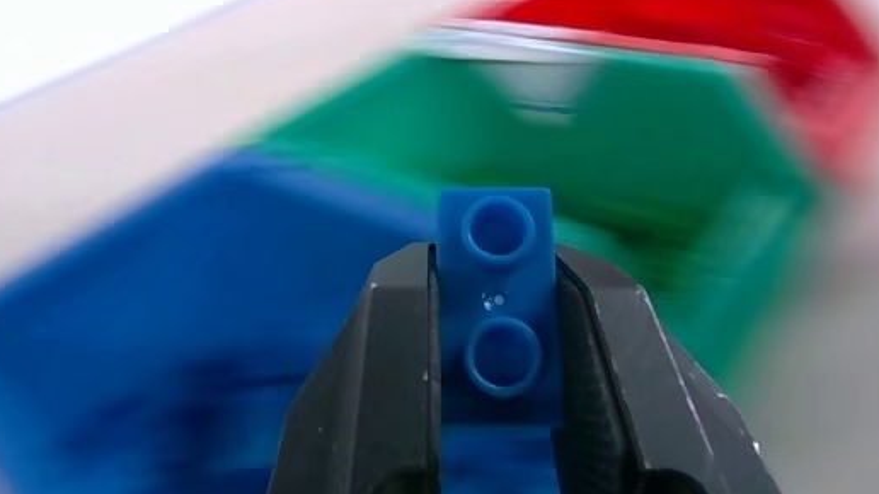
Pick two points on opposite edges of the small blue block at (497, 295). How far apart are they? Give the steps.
True span: about 2.9 cm
Opposite edges: (492, 190), (503, 421)
Span in the image = sqrt((503 - 492)^2 + (421 - 190)^2) = 231 px
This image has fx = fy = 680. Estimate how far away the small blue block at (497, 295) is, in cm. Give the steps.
Distance = focal length * true span / span in the image = 680 * 2.9 / 231 = 8.5 cm
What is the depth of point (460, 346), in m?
0.082
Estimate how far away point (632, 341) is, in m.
0.069
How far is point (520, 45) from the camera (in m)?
0.286
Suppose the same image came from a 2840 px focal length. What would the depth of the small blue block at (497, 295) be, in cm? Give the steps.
Distance = focal length * true span / span in the image = 2840 * 2.9 / 231 = 35.7 cm
